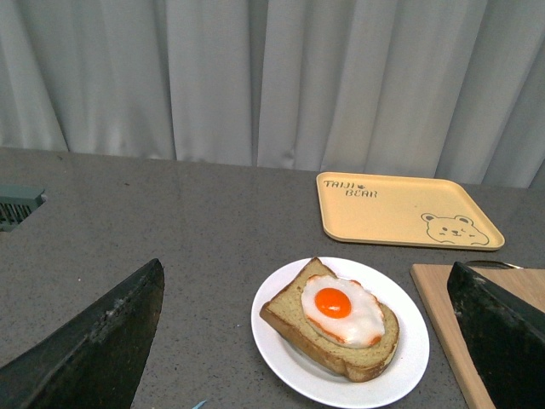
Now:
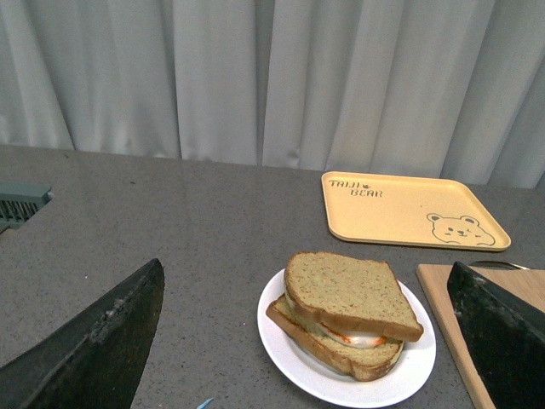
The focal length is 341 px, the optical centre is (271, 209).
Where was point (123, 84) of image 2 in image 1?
[116, 86]
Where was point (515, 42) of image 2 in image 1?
[507, 42]
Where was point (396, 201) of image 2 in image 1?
[391, 201]
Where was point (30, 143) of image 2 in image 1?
[23, 145]
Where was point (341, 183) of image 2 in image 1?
[335, 184]
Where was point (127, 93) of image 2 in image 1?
[121, 94]
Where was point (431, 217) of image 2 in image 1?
[425, 217]
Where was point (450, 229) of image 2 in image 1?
[445, 229]
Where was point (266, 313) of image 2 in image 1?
[260, 315]
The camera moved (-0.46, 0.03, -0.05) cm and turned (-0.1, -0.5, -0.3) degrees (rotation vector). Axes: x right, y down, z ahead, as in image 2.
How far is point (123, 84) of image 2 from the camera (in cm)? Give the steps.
In image 1: (116, 86)
Lens distortion: small
Without the rotation = (116, 86) rotated by (0.1, 0.5, 0.3) degrees = (120, 85)
Parallax in x = 120 - 123 = -3 px, too small to triangulate
Depth by eye ≈ 67.9 cm
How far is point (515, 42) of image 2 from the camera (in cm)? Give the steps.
In image 1: (507, 42)
Lens distortion: small
Without the rotation = (507, 42) rotated by (0.1, 0.5, 0.3) degrees = (513, 41)
Parallax in x = 513 - 515 = -2 px, too small to triangulate
Depth by eye ≈ 59.9 cm
